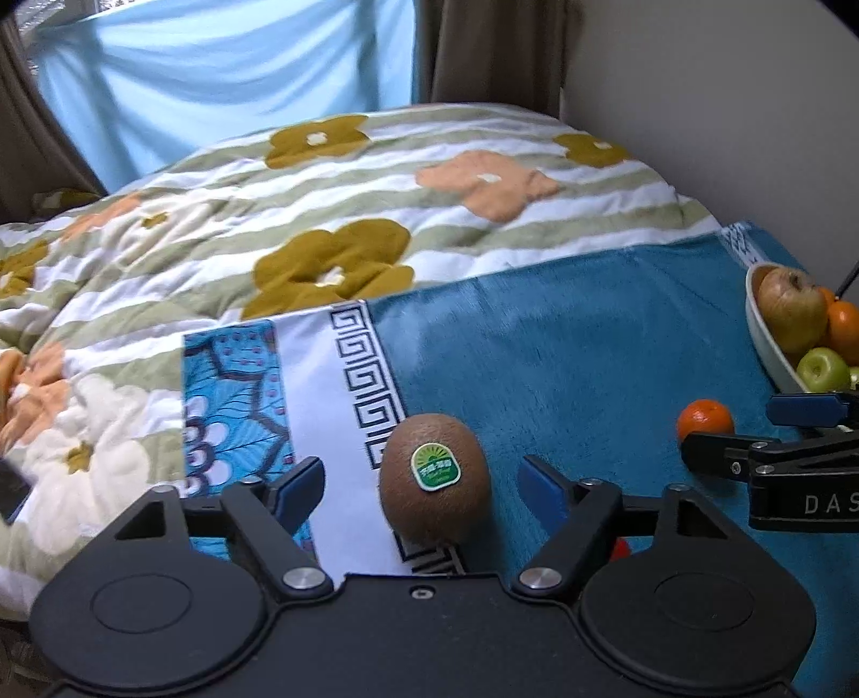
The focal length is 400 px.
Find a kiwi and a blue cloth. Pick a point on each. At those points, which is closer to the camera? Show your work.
Kiwi: pixel (434, 473), depth ≈ 16.0 cm
Blue cloth: pixel (144, 83), depth ≈ 79.9 cm
Depths: 16.0 < 79.9
Closer to the camera: kiwi
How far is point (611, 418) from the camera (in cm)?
21.8
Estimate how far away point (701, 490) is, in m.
0.187
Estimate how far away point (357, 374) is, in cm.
23.5
